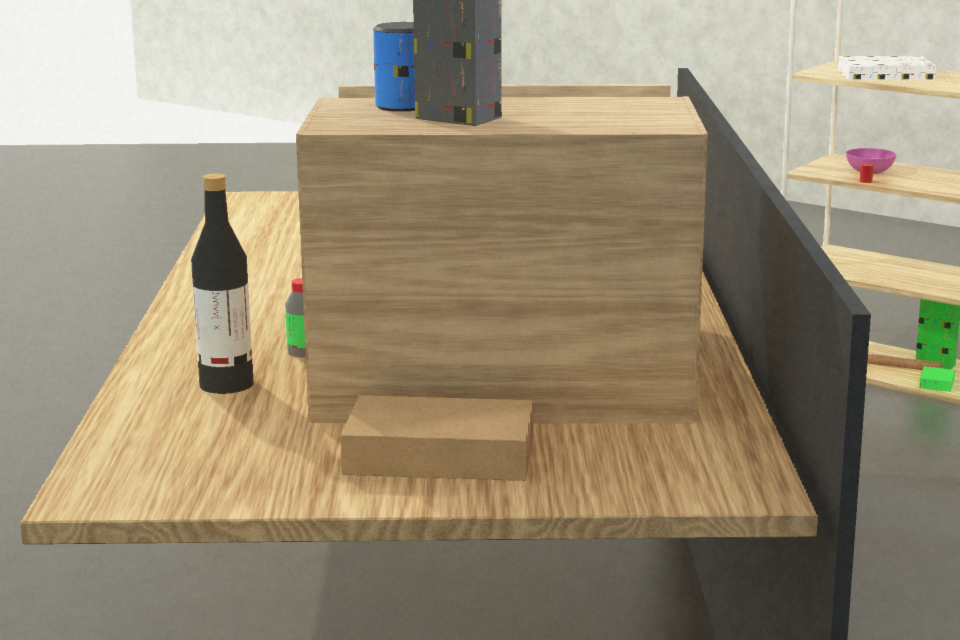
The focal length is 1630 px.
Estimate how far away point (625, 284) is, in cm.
209.3
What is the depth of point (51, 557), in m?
3.17
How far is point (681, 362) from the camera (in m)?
2.12
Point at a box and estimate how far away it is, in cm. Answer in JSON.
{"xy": [438, 438], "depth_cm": 197.5}
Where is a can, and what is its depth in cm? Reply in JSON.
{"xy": [394, 66], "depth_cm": 215.6}
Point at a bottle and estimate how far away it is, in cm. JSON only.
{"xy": [221, 298], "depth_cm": 222.5}
